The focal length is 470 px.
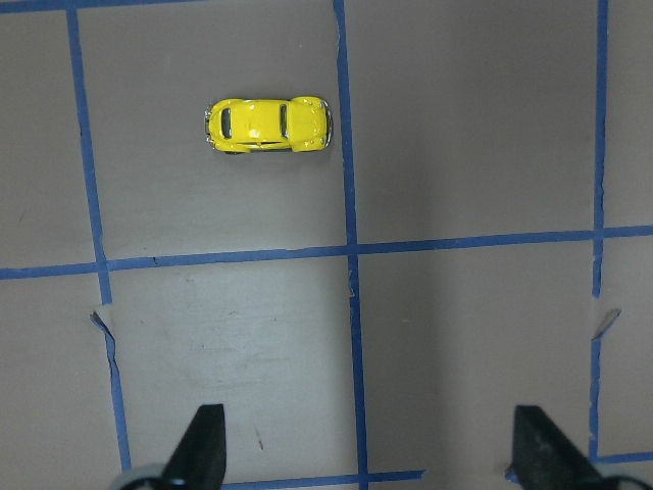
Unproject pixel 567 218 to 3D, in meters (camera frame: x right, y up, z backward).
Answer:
(0.231, 0.027, -0.458)

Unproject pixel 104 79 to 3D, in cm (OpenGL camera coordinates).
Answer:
(-20.5, 15.3, -43.1)

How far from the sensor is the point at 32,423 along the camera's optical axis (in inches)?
18.64

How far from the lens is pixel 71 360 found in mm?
466

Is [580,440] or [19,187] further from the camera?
[580,440]

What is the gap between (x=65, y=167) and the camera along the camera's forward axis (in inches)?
17.36

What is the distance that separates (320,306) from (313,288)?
0.020m

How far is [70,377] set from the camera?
0.468m

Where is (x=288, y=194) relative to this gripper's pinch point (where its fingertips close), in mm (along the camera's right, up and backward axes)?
(-51, 107, -290)

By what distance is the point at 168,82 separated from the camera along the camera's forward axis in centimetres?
43.4

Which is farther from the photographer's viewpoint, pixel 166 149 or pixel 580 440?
pixel 580 440

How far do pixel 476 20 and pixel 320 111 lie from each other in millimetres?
167

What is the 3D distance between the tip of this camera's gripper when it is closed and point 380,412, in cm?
34.2

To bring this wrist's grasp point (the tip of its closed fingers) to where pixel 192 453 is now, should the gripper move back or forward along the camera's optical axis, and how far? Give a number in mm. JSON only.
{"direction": "back", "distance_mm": 43}

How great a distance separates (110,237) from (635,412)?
55.6cm

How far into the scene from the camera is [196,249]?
454 millimetres

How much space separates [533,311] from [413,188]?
0.565 feet

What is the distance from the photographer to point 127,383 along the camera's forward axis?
470 millimetres

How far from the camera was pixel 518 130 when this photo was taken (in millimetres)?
446

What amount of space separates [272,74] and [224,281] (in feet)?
0.656

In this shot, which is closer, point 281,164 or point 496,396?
point 281,164

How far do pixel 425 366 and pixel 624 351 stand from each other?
0.665ft

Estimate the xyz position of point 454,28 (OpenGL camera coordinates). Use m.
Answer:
(0.115, 0.200, -0.432)

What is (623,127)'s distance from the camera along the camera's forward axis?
17.60 inches

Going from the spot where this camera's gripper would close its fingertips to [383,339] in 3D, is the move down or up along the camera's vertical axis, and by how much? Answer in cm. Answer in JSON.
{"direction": "down", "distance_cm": 3.5}
